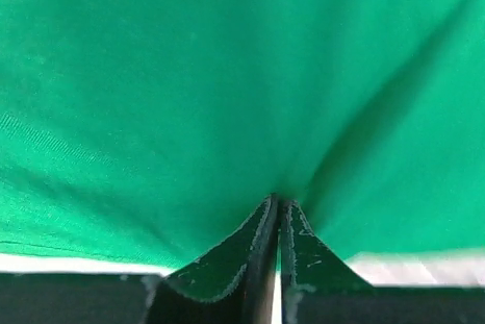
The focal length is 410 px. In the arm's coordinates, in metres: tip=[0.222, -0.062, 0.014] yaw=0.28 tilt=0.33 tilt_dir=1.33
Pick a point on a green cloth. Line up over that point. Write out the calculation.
Green cloth: pixel (407, 70)
Spot straight below the gripper: (276, 190)
Error right in the picture ≈ 0.047 m
Error up in the picture ≈ 0.045 m
Picture right, in the arm's axes = (cos(yaw), sin(yaw)) = (cos(0.28), sin(0.28)) = (0.961, 0.276)
Picture up, in the arm's axes = (-sin(yaw), cos(yaw)) = (-0.276, 0.961)
Move = error right × picture right + error up × picture up = 0.047 × (0.961, 0.276) + 0.045 × (-0.276, 0.961) = (0.033, 0.056) m
New position = tip + move = (0.222, -0.062) + (0.033, 0.056) = (0.255, -0.006) m
Length of the move = √(0.033² + 0.056²) = 0.065 m
Already lined up (within 0.02 m)? 0.065 ≥ 0.02, so no
